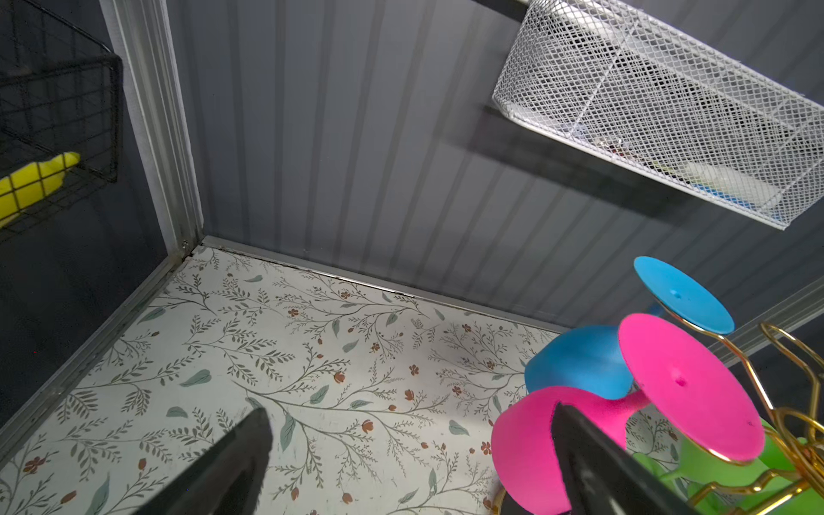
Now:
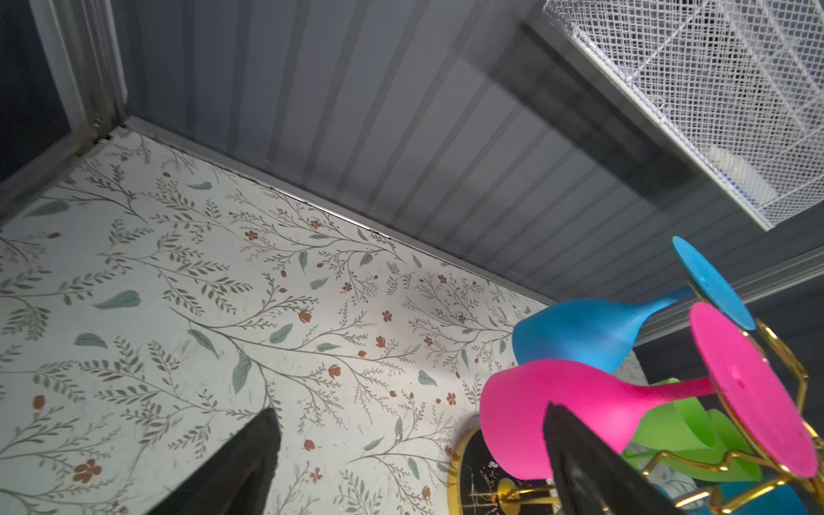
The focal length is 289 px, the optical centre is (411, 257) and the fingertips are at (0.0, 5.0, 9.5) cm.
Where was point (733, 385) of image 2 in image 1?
[663, 382]
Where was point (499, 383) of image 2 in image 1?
[506, 418]
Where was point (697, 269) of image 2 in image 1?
[665, 283]
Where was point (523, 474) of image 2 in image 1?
[542, 511]
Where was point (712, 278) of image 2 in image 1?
[687, 290]
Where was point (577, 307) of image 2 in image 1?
[574, 337]
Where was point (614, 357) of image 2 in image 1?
[615, 380]
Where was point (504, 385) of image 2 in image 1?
[511, 419]
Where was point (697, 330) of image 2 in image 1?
[624, 334]
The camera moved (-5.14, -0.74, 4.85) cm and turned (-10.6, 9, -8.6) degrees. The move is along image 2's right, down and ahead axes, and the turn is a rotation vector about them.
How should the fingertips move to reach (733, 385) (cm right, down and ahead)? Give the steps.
Same point in image 1: (663, 382)
Lens distortion: small
With the camera's turn undone = (663, 382) rotated by (10.6, -9, 8.6) degrees = (566, 340)
Parallax in x = 566 - 733 = -167 px
Pixels from centre = 566 - 411 = 155 px
Depth = (focal length * move right - pixels from centre * move ahead) / parallax = (289 * (-5.14) - 155 * 4.85) / (-167) = (-1485.46 - 751.75) / (-167) = -2237.21 / (-167) = 13.4 cm
Right of the camera ~ 15.0 cm
Down from the camera ~ 5.6 cm
From the fingertips = (right, down, depth) - fingertips = (15.0, 5.6, 13.4) - (0.0, 5.0, 9.5) = (15.0, 0.6, 3.9) cm
If I closed now, would that point be between the fingertips? no
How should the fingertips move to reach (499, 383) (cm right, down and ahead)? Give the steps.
Same point in image 1: (506, 418)
Lens distortion: small
With the camera's turn undone = (506, 418) rotated by (10.6, -9, 8.6) degrees = (434, 358)
Parallax in x = 434 - 499 = -65 px
Pixels from centre = 434 - 411 = 23 px
Depth = (focal length * move right - pixels from centre * move ahead) / parallax = (289 * (-5.14) - 23 * 4.85) / (-65) = (-1485.46 - 111.55) / (-65) = -1597.01 / (-65) = 24.6 cm
Right of the camera ~ 7.4 cm
Down from the camera ~ 10.1 cm
From the fingertips = (right, down, depth) - fingertips = (7.4, 10.1, 24.6) - (0.0, 5.0, 9.5) = (7.4, 5.1, 15.1) cm
If I closed now, would that point be between the fingertips? no
